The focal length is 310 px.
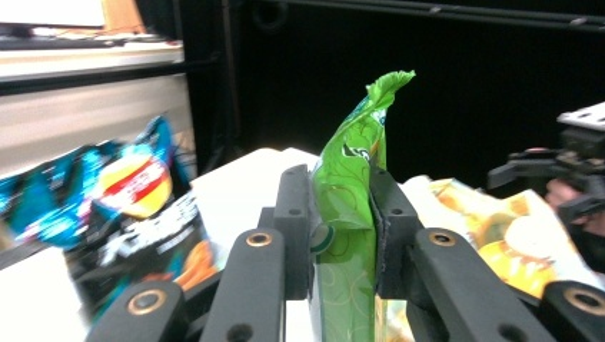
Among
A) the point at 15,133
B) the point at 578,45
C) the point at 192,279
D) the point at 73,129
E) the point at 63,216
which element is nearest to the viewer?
the point at 63,216

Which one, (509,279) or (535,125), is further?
(535,125)

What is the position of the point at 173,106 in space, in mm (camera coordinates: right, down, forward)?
(-770, -386, 1855)

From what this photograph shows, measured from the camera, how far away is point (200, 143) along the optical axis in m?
1.566

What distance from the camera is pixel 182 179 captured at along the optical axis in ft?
0.988

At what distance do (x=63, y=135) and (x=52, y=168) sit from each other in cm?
141.7

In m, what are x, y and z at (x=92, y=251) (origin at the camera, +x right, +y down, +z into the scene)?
(-0.160, 0.061, 0.236)

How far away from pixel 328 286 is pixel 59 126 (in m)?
1.650

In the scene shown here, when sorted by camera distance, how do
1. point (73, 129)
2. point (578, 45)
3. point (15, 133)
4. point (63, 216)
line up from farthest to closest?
point (73, 129) > point (15, 133) > point (578, 45) > point (63, 216)

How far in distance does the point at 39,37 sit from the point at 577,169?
192.1cm

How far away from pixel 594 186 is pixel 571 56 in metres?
0.931

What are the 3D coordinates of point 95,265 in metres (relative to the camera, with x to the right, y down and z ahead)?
(-0.159, 0.072, 0.237)

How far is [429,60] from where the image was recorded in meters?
1.195

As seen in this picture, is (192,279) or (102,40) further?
(102,40)

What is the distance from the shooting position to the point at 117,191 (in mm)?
263

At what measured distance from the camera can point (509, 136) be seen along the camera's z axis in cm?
114.1

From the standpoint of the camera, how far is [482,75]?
3.681 ft

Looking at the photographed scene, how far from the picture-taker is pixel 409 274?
2.92 inches

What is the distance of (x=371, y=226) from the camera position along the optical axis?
0.261 ft

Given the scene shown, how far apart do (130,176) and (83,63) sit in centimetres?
144.8

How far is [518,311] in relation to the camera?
4.9 centimetres

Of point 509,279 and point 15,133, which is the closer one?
point 509,279

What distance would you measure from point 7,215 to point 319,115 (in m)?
1.396
